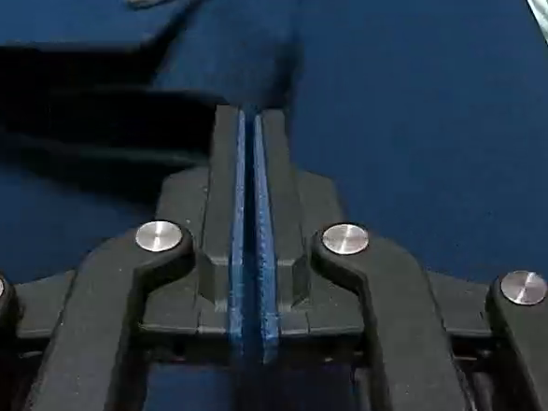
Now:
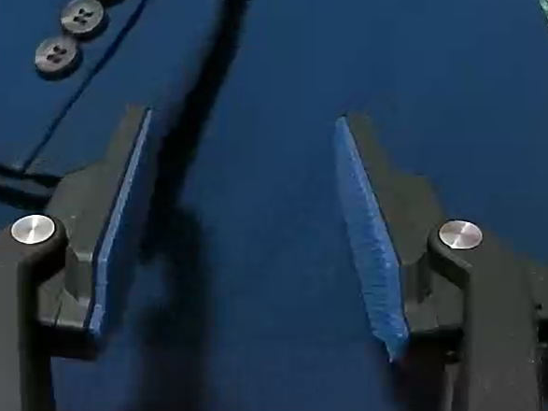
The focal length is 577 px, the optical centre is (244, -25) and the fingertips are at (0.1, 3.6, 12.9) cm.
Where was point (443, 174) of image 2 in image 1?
[453, 176]
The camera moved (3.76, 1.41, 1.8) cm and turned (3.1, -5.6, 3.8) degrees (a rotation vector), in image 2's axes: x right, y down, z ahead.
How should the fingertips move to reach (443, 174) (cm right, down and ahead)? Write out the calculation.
Match in image 1: (453, 176)
Lens distortion: too large to triangulate
Estimated depth ≈ 12.4 cm
Right of the camera ≈ 4.7 cm
Down from the camera ≈ 4.7 cm
Offset = (right, down, depth) − fingertips = (4.7, 4.7, 12.4) − (0.1, 3.6, 12.9) = (4.6, 1.1, -0.5) cm
Is that point where the fingertips would close? maybe
